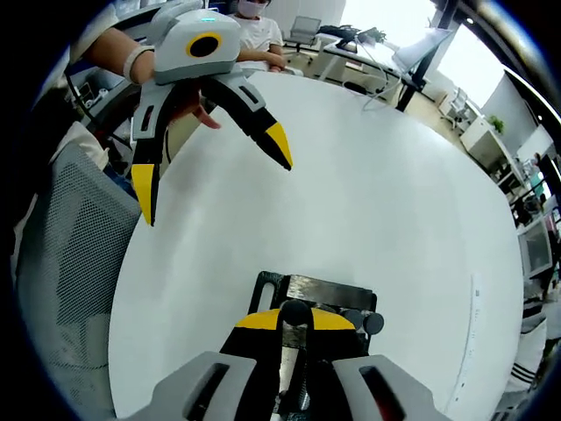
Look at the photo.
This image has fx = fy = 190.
Input: Compare the depth of the spot at column 213, row 296 and the spot at column 302, row 285; which is closer to the camera?
Output: The spot at column 302, row 285
Input: Camera-to-spot at column 273, row 169 range? (in metres)
Output: 0.247 meters
Input: Length of the straight line joining the spot at column 351, row 173 and the spot at column 303, row 148? (in metres)
Output: 0.083 meters
Input: distance camera the spot at column 267, row 259
(in metres)
Output: 0.195 meters
Input: distance from camera to the spot at column 303, row 148? (in metres)
Output: 0.271 meters
Input: Is the spot at column 351, row 173 nearer to the camera than the spot at column 195, row 355, or the other way round?
Output: The spot at column 195, row 355
Input: Distance from the spot at column 302, row 285 to the spot at column 195, row 355? (in metres)
Output: 0.140 meters
